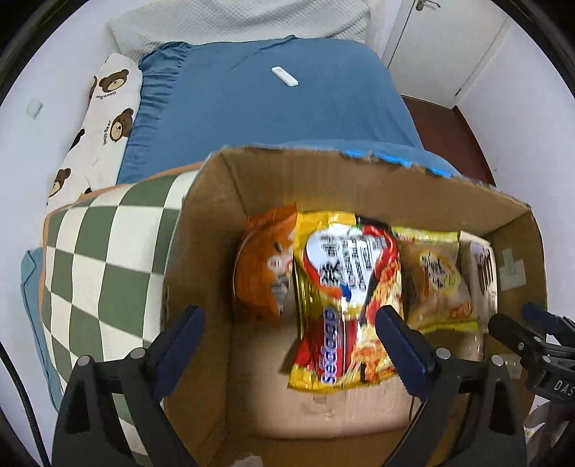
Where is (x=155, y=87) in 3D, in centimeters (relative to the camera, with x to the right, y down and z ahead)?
(-56.0, -65.3, 63.0)

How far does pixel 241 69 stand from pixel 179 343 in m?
0.970

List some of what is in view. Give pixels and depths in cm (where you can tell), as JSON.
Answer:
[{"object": "orange snack bag", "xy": [262, 266], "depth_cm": 15.0}, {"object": "cardboard box", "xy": [216, 230], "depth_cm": 14.2}, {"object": "bear pillow", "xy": [104, 119]}, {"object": "pale yellow bag", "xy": [437, 280], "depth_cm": 15.5}]

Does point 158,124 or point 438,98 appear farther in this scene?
point 438,98

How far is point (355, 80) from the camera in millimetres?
700

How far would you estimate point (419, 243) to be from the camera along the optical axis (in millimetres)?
183

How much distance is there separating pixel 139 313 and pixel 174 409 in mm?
131

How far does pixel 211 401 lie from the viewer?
5.02 inches

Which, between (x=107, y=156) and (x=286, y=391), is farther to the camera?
(x=107, y=156)

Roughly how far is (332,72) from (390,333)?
97.7cm

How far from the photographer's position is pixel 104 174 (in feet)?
1.711

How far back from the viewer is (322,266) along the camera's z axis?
16.3 centimetres

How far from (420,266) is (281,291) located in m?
0.121

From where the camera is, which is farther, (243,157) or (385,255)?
(385,255)

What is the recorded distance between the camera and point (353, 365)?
142 mm

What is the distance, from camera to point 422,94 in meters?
1.185

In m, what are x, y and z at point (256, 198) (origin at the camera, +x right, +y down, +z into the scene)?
(-0.025, -0.035, 0.166)

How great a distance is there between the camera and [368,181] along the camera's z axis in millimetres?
142
